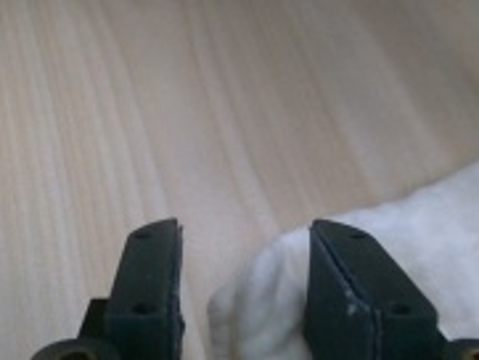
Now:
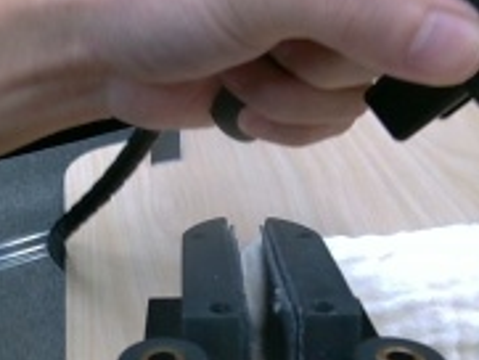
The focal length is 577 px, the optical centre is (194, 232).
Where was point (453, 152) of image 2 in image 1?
out of view
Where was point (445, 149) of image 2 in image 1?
out of view
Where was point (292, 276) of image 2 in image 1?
on the gripper
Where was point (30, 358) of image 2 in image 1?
out of view
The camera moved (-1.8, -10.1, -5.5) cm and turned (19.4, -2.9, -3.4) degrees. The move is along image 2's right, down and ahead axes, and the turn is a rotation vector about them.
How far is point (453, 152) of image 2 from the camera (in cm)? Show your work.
In image 1: out of view, so can't triangulate
Depth ~ 34.4 cm
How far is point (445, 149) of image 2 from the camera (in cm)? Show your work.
In image 1: out of view, so can't triangulate
Depth ~ 34.8 cm
